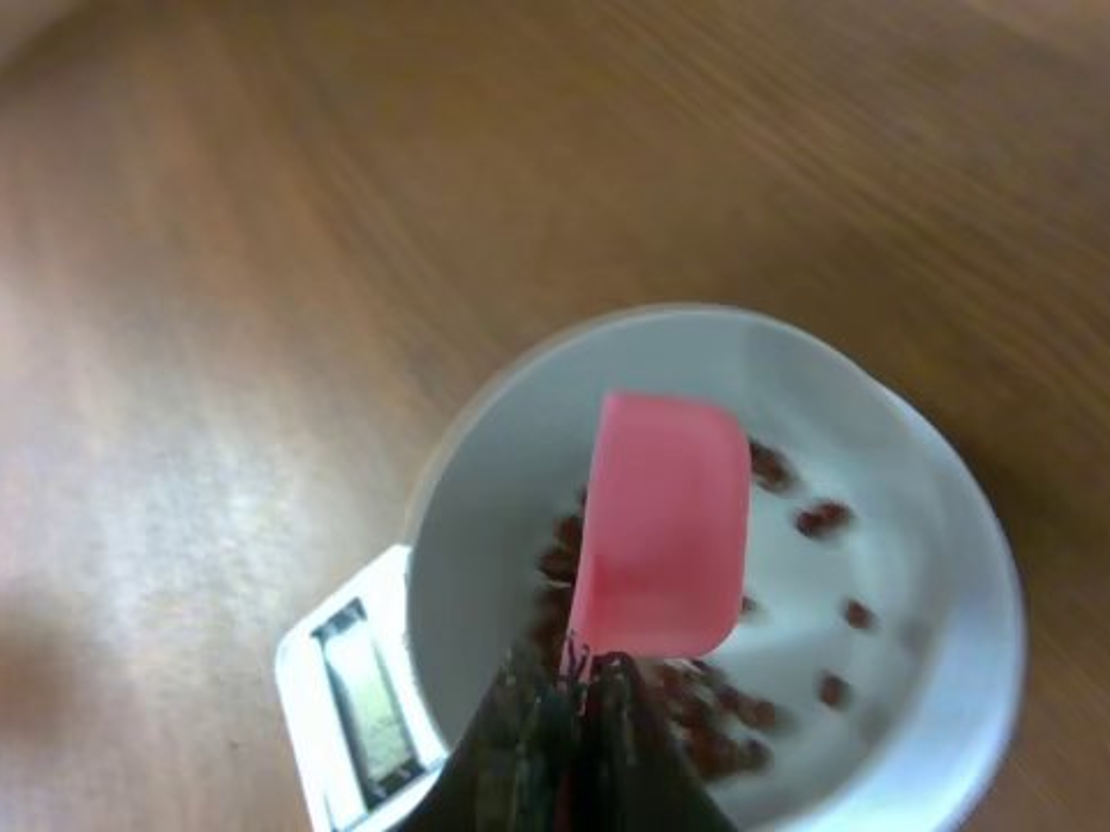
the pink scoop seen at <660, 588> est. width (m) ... 0.024
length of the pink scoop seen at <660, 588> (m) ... 0.038
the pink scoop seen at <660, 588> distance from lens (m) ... 0.108
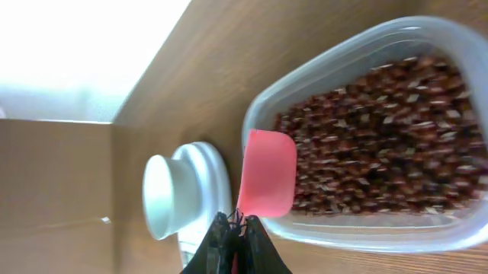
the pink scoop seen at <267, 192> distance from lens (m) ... 0.105
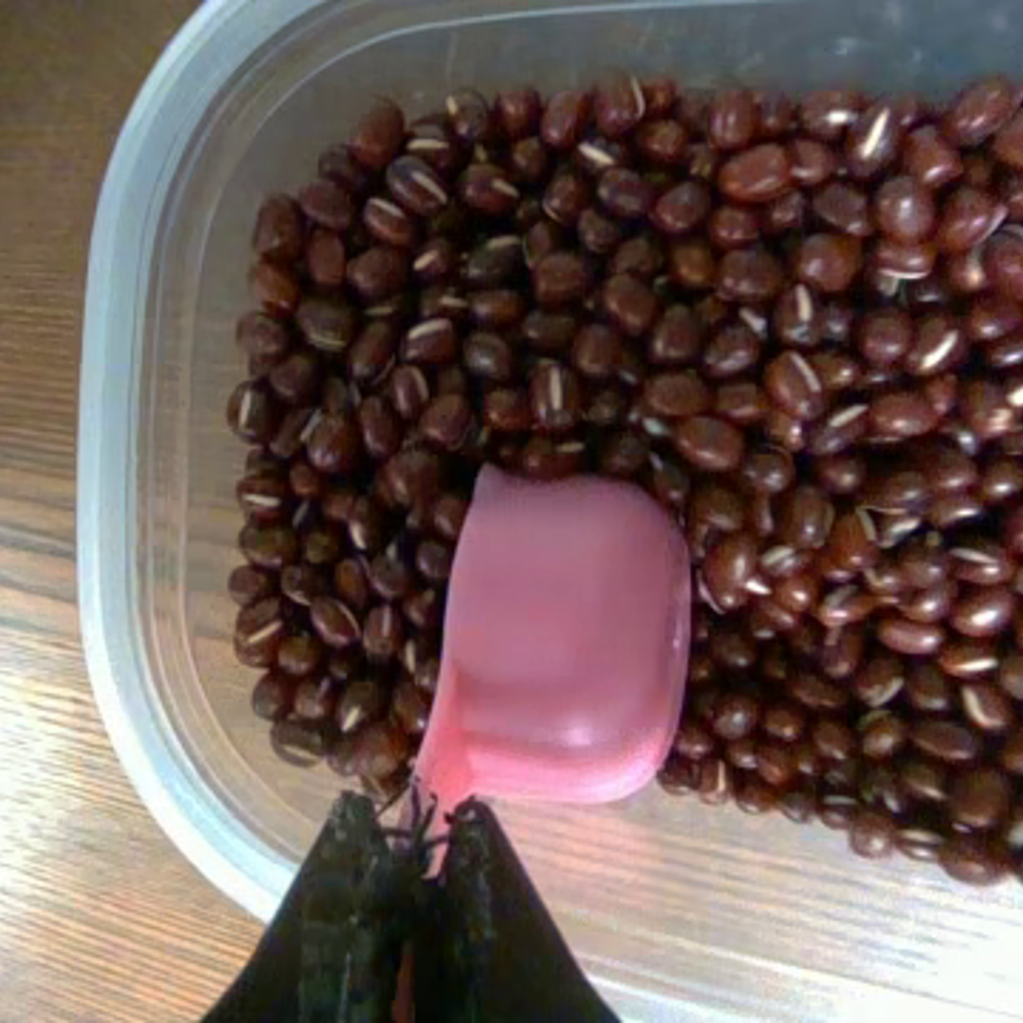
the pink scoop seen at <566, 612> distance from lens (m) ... 0.109
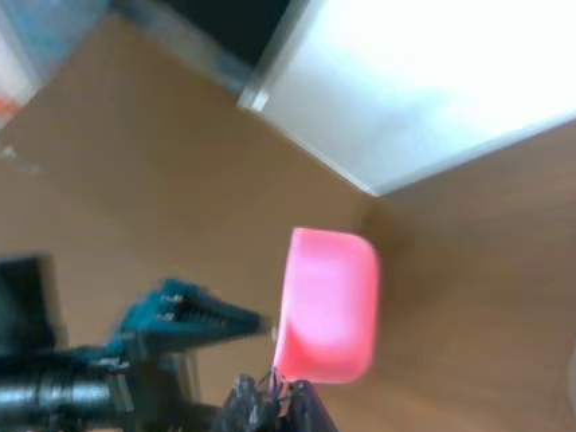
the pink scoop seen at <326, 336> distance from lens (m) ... 0.105
